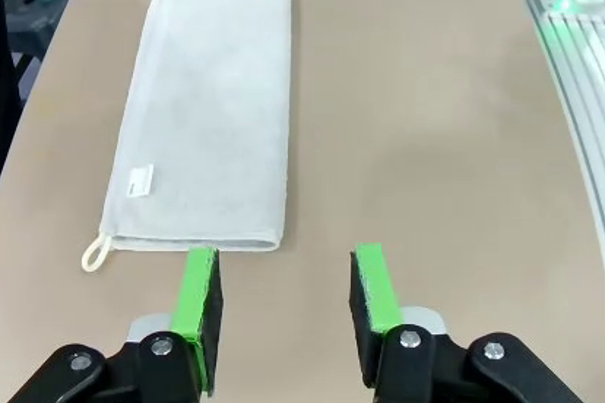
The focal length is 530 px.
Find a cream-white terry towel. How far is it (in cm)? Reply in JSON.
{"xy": [198, 177], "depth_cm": 49.1}
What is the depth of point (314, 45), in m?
0.59
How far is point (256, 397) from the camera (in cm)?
37.8
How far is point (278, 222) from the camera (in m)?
0.46
